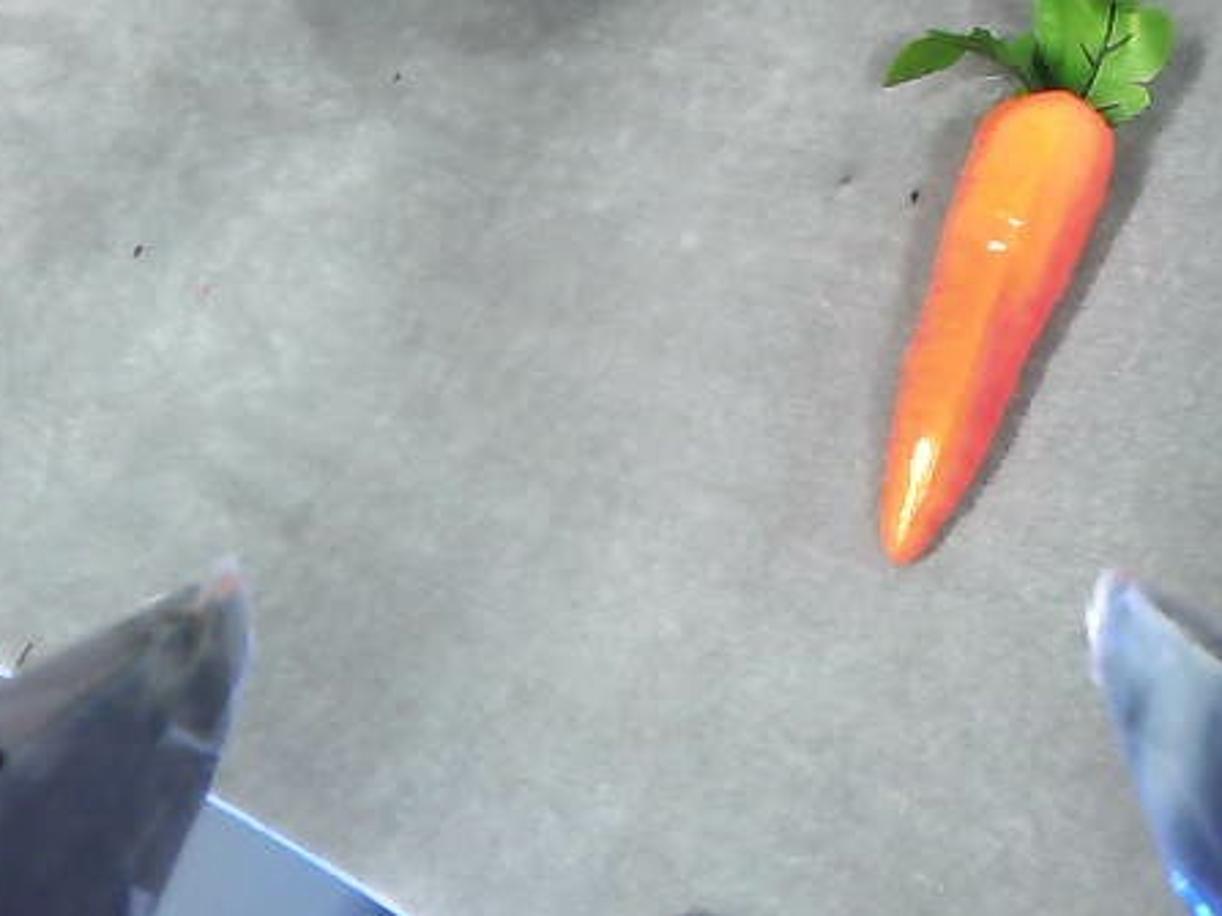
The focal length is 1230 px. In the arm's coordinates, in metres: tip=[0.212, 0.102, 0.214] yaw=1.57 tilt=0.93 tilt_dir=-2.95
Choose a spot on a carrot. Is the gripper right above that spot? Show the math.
Carrot: pixel (1001, 302)
Where the gripper would land: (882, 884)
Gap right in the image: about 0.048 m
Gap up in the image: about 0.144 m
Image right, in the arm's axes = (cos(yaw), sin(yaw)) = (cos(1.57), sin(1.57)) = (0.001, 1.000)
Image up, in the arm's axes = (-sin(yaw), cos(yaw)) = (-1.000, 0.001)
Move = gap right * image right + gap up * image up = 0.048 * (0.001, 1.000) + 0.144 * (-1.000, 0.001) = (-0.144, 0.048) m
Target = tip + move = (0.212, 0.102) + (-0.144, 0.048) = (0.068, 0.150) m
Distance to move = sqrt((-0.144)^2 + 0.048^2) = 0.152 m
Lined up (within 0.02 m)? 0.152 >= 0.02, so no
